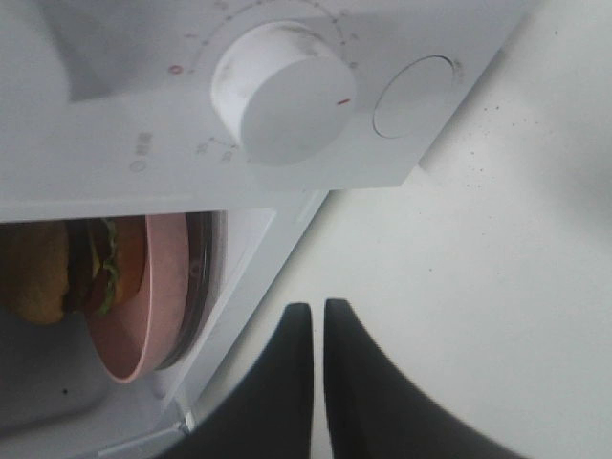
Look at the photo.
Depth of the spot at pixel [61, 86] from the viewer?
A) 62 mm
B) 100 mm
B
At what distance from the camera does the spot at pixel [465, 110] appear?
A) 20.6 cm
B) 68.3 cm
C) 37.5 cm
A
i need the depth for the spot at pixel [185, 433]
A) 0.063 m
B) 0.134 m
A
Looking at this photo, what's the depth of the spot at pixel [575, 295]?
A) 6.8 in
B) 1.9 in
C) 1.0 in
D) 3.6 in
A
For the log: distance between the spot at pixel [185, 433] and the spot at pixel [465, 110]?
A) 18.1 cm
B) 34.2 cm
A
